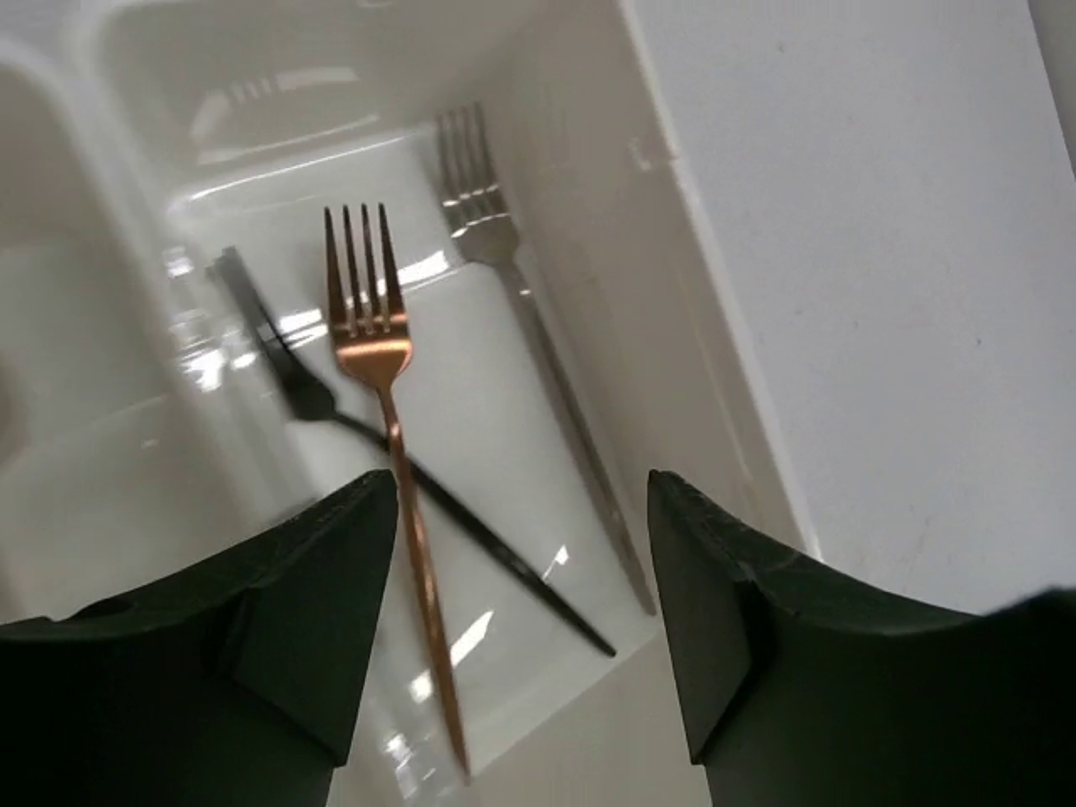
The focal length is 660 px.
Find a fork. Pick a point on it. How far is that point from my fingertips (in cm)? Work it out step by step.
Where the fingertips would meet: pixel (517, 484), depth ≈ 14.9 cm
Fork: pixel (372, 335), depth ≈ 23.1 cm
Ahead = object depth − fingertip depth = 23.1 − 14.9 = 8.2 cm
Right of the fingertips ≈ -5.4 cm
Down from the fingertips ≈ -4.3 cm
Total distance = √(ahead² + right² + down²) = √(8.2² + (-5.4)² + (-4.3)²) = 10.7 cm
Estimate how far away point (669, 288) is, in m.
0.216
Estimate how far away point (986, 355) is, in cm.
43.4
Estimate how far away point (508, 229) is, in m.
0.259
